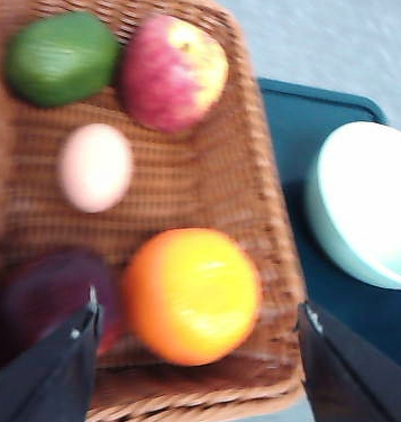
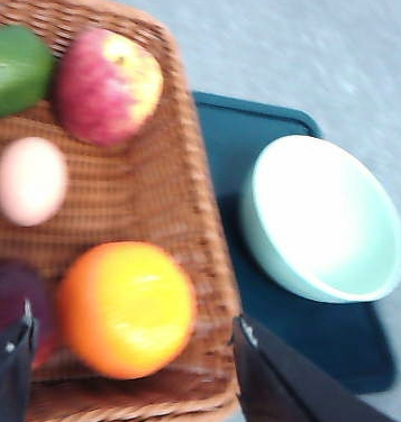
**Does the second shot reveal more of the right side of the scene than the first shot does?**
Yes.

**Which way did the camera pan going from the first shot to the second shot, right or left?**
Right.

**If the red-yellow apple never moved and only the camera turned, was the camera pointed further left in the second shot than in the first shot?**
No.

